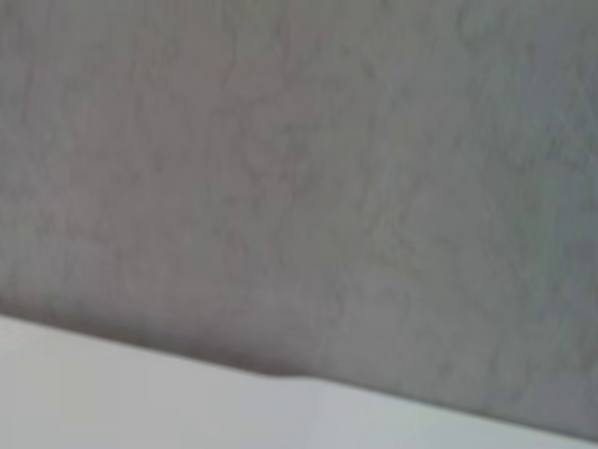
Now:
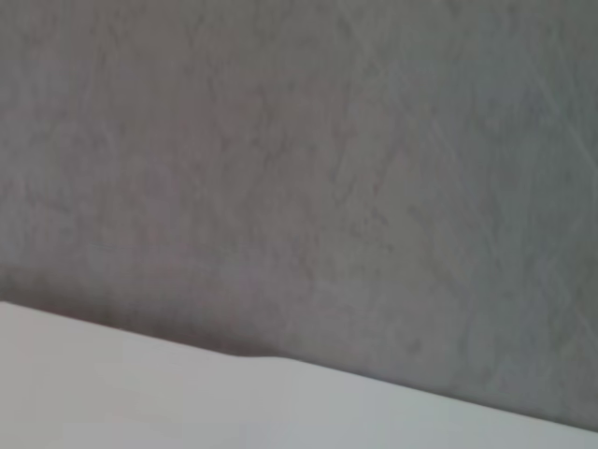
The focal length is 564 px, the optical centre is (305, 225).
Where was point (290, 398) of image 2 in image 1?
[322, 421]
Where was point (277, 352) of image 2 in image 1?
[308, 374]
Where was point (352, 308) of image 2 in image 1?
[381, 332]
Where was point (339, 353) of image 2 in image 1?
[368, 375]
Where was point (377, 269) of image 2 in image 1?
[405, 294]
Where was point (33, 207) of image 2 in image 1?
[74, 235]
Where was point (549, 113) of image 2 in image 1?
[571, 143]
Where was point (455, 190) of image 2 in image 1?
[480, 217]
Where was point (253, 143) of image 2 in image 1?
[284, 174]
